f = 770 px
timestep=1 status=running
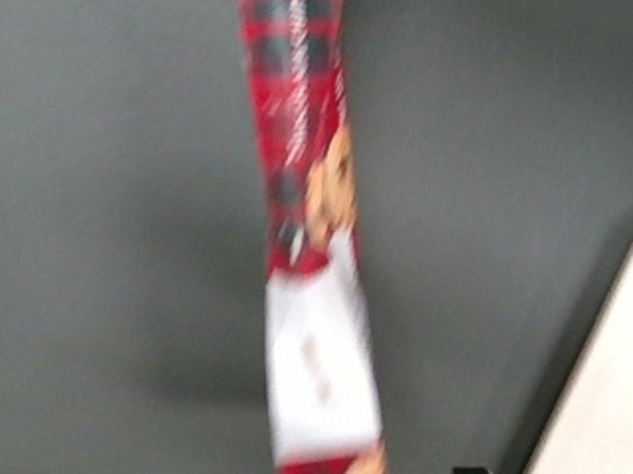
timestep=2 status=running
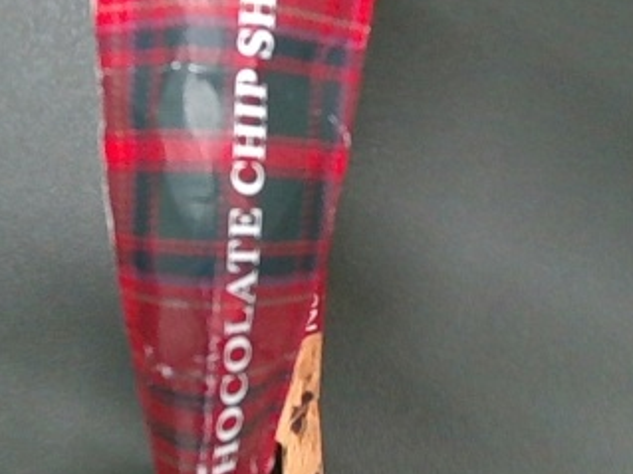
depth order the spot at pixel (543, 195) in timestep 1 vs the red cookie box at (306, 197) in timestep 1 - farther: The spot at pixel (543, 195) in timestep 1.
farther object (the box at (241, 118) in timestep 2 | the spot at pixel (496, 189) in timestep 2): The spot at pixel (496, 189) in timestep 2.
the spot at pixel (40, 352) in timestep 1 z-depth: 0.362 m.
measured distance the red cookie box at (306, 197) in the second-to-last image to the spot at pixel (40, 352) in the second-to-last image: 0.172 m.
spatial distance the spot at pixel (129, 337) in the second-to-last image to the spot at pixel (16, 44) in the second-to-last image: 0.144 m.
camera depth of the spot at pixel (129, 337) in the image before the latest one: 0.365 m.
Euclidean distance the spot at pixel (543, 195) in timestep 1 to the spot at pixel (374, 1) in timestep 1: 0.122 m.
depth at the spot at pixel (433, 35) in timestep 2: 0.192 m.
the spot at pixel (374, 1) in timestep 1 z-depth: 0.343 m.
